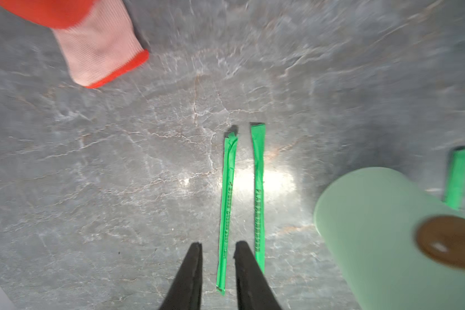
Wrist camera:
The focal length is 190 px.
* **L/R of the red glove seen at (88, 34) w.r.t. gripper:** Left
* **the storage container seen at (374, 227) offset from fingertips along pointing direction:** 4.2 centimeters
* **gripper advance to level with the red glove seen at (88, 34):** 11.3 centimeters
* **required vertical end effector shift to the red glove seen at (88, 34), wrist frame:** 9.5 centimeters up
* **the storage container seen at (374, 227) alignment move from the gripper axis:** 12.5 centimeters to the right and 3.2 centimeters down
